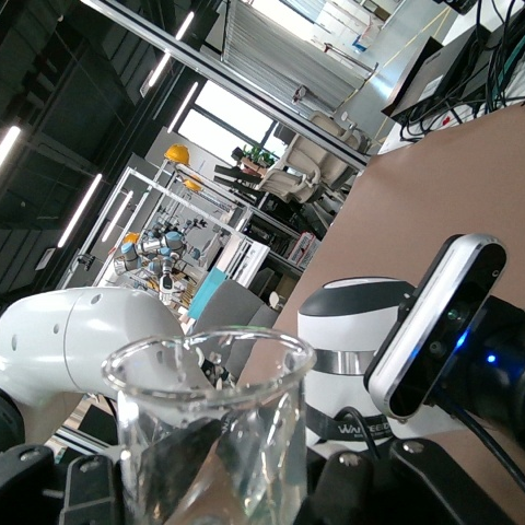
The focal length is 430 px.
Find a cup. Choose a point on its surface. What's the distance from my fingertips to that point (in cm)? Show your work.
Where the fingertips would meet: at (231, 418), depth ~ 16.4 cm
Cup: at (211, 442), depth ~ 8.9 cm
Forward = object depth - fingertip depth = 8.9 - 16.4 = -7.5 cm
Right of the fingertips ~ 0.1 cm
Down from the fingertips ~ -2.2 cm
Straight-line distance = sqrt(forward**2 + right**2 + down**2) = sqrt((-7.5)**2 + 0.1**2 + (-2.2)**2) = 7.8 cm
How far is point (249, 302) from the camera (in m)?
2.210
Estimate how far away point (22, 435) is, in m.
0.407
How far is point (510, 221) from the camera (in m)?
0.549
